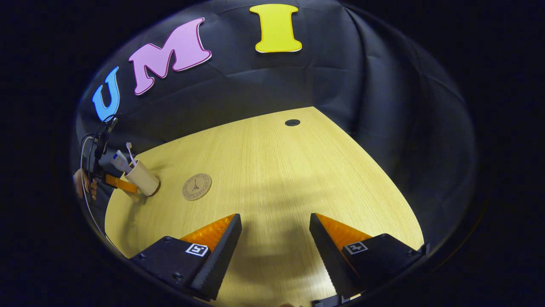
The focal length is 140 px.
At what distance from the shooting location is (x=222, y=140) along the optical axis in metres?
0.452

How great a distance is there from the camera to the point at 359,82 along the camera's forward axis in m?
0.394

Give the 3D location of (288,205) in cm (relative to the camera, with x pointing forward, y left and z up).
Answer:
(22.0, -2.6, -9.2)

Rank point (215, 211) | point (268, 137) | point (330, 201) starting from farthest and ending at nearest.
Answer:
point (268, 137)
point (215, 211)
point (330, 201)

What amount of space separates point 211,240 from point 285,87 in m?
0.546

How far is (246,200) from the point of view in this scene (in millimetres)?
243

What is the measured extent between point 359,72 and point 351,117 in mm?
239

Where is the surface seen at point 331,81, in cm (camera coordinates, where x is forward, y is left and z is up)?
(43.5, -23.6, 34.4)

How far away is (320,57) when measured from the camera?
35.4 centimetres

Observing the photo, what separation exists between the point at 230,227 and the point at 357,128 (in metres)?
0.597

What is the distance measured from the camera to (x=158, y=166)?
1.295 feet

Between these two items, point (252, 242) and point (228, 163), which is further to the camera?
point (228, 163)

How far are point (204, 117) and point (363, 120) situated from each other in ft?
2.162

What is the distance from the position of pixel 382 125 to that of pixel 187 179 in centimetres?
67.8

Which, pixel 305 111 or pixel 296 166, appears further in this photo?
pixel 305 111

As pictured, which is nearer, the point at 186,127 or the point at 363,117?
the point at 363,117

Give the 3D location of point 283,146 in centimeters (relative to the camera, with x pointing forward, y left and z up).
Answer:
(35.9, -2.8, 3.3)

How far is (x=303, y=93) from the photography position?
488mm

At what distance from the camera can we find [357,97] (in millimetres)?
442

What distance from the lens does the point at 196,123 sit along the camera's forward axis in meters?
0.522

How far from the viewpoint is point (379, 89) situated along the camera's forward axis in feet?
1.074

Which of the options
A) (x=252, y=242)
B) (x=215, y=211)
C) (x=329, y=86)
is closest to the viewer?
(x=252, y=242)

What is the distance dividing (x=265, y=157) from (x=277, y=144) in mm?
62
